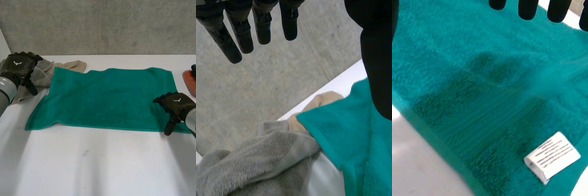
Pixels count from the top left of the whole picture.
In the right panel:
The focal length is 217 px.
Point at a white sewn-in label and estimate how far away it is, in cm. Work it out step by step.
Position in the image: (551, 156)
Edges: (541, 144), (561, 170)
Apparent size = sqrt((561 - 541)^2 + (170 - 144)^2) = 33 px
Real size: about 2.3 cm
Distance = focal length * real size / apparent size = 217 * 2.3 / 33 = 15.1 cm
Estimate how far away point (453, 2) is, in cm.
28.1
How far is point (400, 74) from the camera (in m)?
0.172
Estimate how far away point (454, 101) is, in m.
0.175
